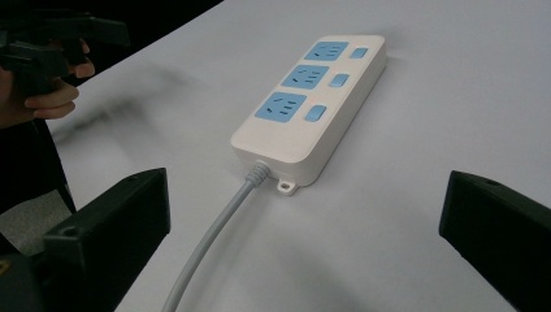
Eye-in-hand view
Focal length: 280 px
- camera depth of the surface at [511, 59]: 23.0 cm
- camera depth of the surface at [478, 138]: 19.0 cm
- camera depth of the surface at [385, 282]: 14.9 cm
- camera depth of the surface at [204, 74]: 38.5 cm
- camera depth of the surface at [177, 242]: 20.8 cm
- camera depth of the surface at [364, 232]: 17.1 cm
